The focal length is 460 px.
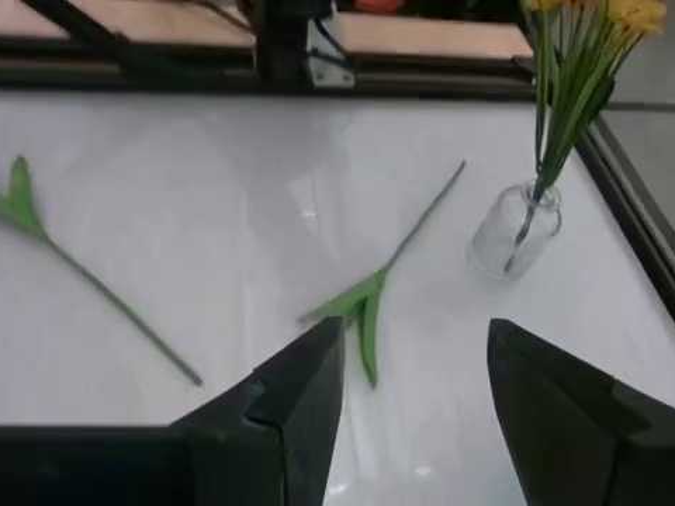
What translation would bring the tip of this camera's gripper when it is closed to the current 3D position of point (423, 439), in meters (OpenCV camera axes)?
(0.046, 0.123, 0.232)

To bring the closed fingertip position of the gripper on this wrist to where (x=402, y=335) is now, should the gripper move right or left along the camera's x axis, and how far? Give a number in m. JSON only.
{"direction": "right", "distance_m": 0.036}

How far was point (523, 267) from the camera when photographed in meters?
0.412

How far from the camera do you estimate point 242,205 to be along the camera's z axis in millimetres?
440

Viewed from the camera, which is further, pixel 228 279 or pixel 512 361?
pixel 228 279

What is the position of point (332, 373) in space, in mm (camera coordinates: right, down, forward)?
(-1, 22, 85)

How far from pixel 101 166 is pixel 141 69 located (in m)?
0.117

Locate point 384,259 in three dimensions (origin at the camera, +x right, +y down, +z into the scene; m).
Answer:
(0.045, 0.006, 0.425)

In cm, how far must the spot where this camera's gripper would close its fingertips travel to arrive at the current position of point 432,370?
28.0

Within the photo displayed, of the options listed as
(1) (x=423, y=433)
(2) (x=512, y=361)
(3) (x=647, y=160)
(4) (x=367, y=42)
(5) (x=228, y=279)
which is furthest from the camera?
(3) (x=647, y=160)

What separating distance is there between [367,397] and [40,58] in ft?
1.591

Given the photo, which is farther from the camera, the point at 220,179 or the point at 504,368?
the point at 220,179

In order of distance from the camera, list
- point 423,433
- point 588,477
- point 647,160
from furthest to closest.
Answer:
1. point 647,160
2. point 423,433
3. point 588,477

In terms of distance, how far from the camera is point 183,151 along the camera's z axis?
468 mm

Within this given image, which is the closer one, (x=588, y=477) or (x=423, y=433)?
(x=588, y=477)

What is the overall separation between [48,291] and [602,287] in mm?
496

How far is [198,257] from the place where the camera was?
1.325 feet

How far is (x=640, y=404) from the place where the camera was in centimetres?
6.1

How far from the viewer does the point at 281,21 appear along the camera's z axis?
0.471 metres

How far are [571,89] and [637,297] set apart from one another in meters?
0.265

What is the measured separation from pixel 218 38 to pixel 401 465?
1.692 ft

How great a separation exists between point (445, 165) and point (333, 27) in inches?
9.80

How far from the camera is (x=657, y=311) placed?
42.6cm

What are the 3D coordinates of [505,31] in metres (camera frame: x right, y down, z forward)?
(0.257, -0.338, 0.671)

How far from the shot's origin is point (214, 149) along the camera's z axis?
0.475 meters

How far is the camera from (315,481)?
0.078 m

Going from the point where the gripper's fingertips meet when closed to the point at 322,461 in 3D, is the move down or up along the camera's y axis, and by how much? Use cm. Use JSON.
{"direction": "down", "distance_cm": 1.9}
